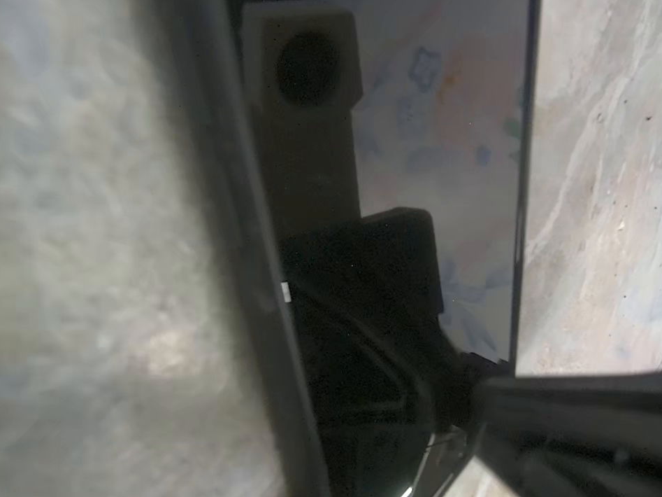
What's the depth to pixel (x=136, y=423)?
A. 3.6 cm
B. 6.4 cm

B

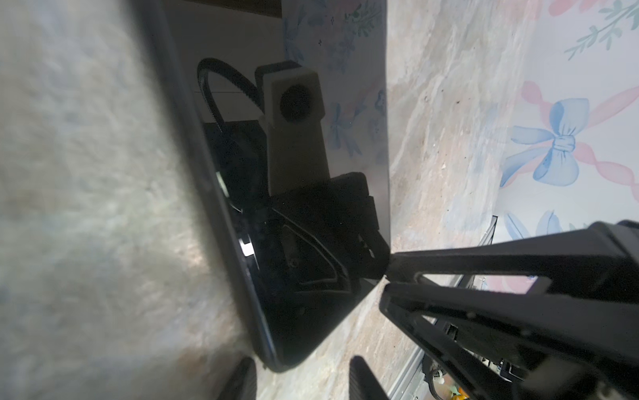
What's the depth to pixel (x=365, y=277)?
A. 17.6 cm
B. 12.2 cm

B

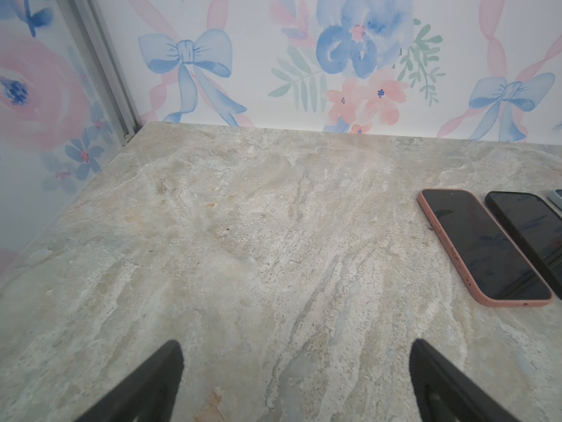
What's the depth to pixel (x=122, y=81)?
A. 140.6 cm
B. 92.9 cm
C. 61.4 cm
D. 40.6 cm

D

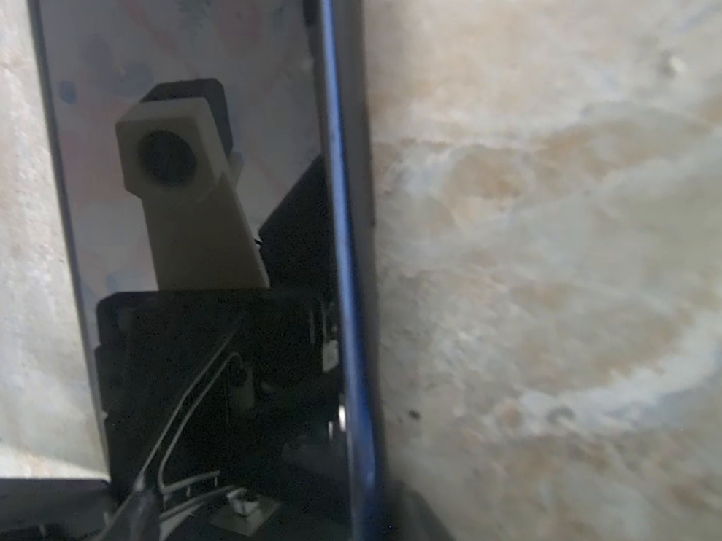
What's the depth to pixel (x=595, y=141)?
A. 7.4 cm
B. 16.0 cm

A

